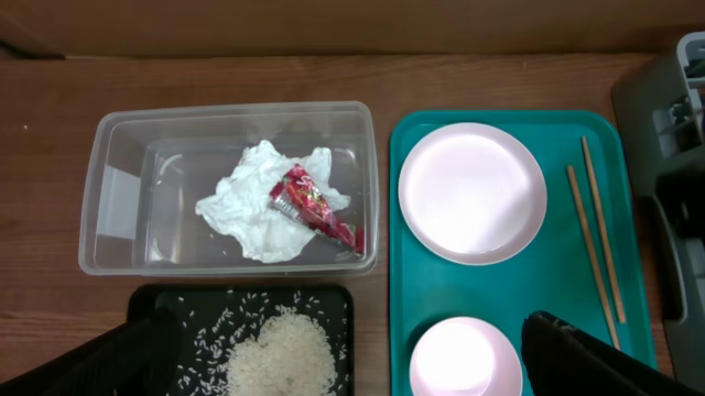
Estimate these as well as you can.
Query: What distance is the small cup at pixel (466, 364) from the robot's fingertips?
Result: 0.388 m.
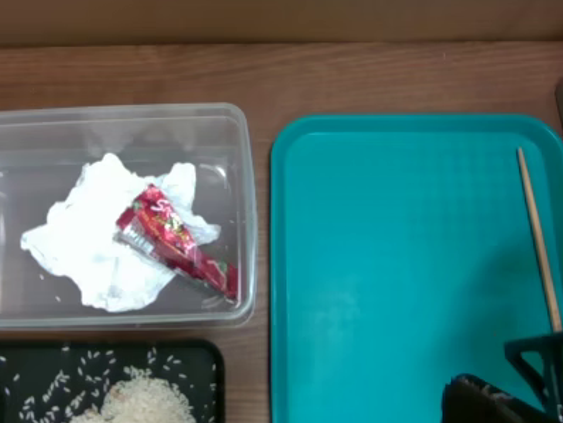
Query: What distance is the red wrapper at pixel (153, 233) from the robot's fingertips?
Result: 0.341 m.
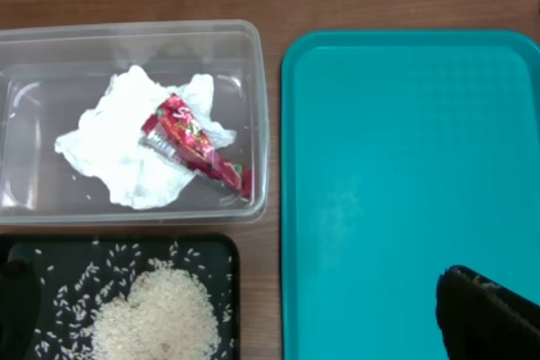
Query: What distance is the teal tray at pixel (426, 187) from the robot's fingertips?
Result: 0.418 m.
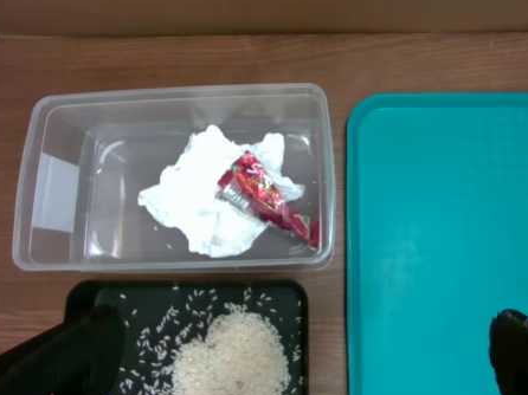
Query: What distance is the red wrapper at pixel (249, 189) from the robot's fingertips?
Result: 0.341 m.
